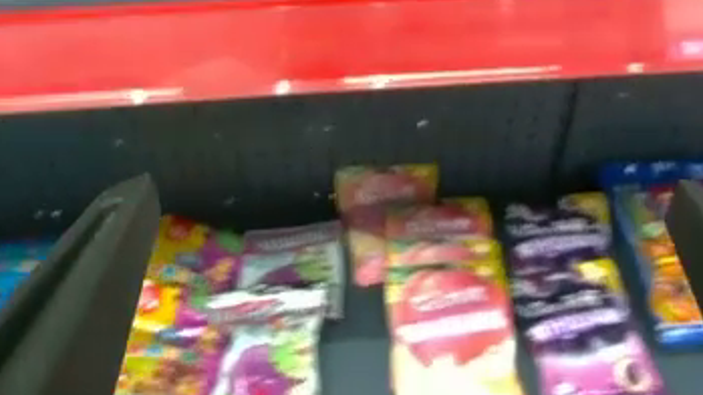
From the viewpoint of this photo, the spot at (587, 148) is 28.9 in away.
The extra depth of the spot at (409, 260) over the spot at (61, 45) is 14.9 in.
Measured from the camera, the spot at (639, 65) is 11.4 in away.
